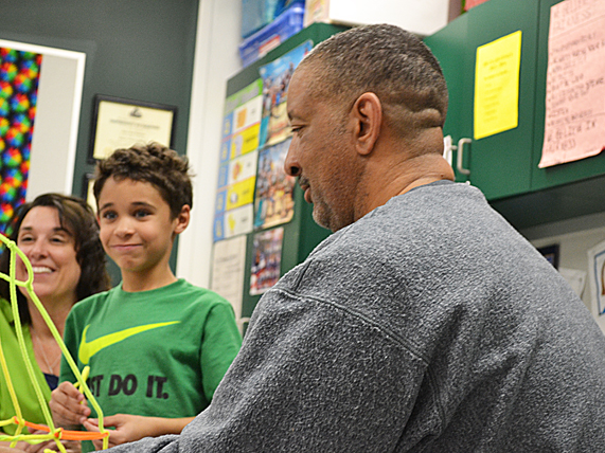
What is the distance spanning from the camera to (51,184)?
2.93m

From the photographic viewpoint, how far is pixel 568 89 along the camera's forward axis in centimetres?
191

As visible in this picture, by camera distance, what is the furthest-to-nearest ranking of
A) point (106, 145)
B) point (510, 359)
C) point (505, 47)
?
point (106, 145) → point (505, 47) → point (510, 359)

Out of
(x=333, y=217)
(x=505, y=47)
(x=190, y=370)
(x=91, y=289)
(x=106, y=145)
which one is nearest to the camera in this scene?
(x=333, y=217)

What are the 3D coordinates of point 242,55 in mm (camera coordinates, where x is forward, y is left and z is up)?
(3245, 230, 653)

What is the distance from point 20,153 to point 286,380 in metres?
2.44

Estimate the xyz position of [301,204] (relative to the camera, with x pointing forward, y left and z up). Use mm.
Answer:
(2557, 3, 65)

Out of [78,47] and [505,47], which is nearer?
[505,47]

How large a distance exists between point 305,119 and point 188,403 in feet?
2.01

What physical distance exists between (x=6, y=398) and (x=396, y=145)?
1012mm

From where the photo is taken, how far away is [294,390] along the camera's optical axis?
677mm

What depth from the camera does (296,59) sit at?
2.65 metres

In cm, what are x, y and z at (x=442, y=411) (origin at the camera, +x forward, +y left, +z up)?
(69, -11, -15)

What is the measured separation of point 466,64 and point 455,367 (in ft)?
5.68

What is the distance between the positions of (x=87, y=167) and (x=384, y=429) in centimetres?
249

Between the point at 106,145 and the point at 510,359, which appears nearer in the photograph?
the point at 510,359

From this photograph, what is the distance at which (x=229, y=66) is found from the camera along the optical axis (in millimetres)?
3251

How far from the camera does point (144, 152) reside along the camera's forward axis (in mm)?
1568

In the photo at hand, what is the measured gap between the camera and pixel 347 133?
0.89 metres

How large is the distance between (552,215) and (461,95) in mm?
407

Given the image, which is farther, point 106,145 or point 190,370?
point 106,145

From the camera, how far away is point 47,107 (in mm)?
2971

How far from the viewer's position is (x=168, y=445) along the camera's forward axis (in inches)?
29.0
